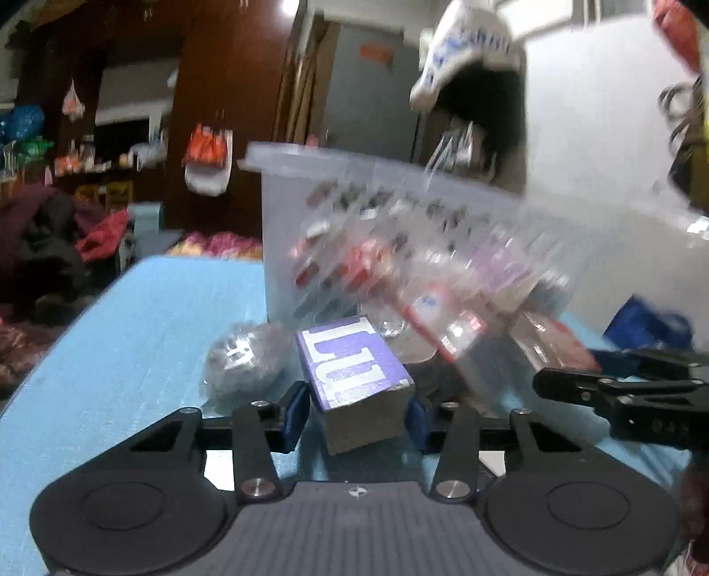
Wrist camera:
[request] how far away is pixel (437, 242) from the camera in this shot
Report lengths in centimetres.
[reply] 20.5 centimetres.
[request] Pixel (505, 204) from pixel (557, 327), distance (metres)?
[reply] 0.097 metres.
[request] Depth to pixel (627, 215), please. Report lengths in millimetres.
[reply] 634 millimetres.
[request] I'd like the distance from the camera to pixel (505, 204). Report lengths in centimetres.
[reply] 18.5 centimetres.
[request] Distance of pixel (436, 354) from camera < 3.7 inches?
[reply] No.
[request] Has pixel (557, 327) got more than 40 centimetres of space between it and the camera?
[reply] No.
